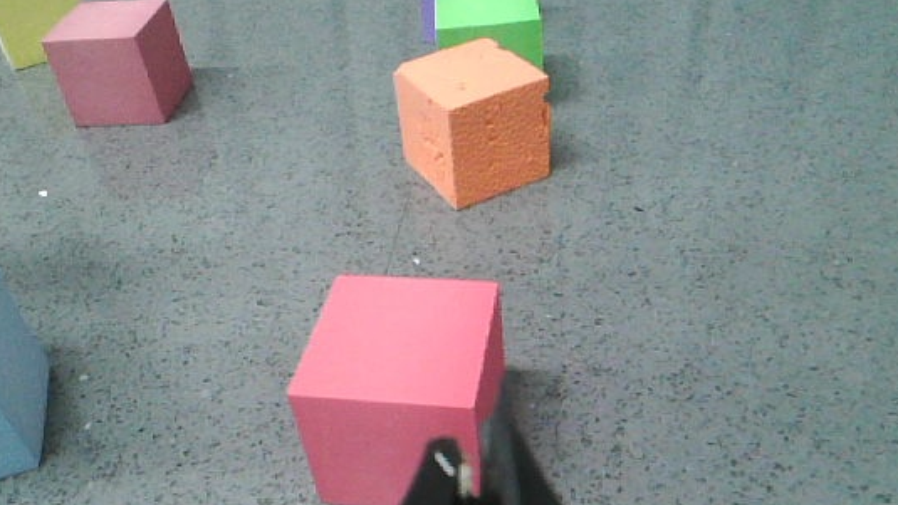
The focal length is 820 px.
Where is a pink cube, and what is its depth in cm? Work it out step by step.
Position in the image: (118, 57)
Endpoints: (59, 83), (180, 44)
Apparent size = sqrt((180 - 59)^2 + (83 - 44)^2) = 127 px
Actual size ≈ 8.0 cm
Distance from the camera = focal length * actual size / apparent size = 820 * 8.0 / 127 = 51.7 cm
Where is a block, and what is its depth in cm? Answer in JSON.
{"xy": [402, 366], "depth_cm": 27.1}
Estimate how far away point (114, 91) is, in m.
0.527
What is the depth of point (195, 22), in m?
0.670
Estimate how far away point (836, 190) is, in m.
0.428
